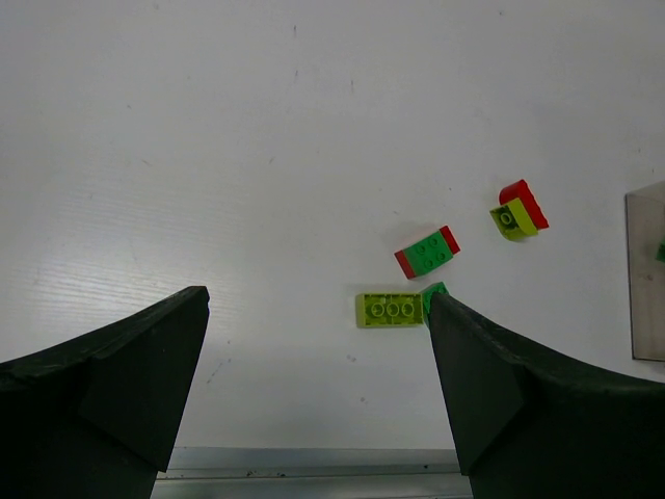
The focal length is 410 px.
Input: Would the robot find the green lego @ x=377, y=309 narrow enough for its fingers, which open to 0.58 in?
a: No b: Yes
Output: a
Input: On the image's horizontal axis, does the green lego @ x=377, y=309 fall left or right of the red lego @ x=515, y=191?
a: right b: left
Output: b
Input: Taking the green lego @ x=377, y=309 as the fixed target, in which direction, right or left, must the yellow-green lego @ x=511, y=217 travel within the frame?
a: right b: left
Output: b
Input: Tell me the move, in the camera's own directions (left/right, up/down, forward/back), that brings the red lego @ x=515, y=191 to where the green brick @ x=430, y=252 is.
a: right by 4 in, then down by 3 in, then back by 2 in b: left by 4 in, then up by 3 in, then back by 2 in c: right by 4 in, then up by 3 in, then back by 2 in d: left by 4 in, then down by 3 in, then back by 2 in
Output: d
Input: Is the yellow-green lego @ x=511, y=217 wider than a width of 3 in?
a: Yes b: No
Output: b
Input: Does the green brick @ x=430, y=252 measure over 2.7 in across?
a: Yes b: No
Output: b
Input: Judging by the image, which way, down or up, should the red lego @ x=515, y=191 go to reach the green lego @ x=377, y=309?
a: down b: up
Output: a
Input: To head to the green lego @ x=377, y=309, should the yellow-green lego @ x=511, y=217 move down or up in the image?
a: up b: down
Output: b
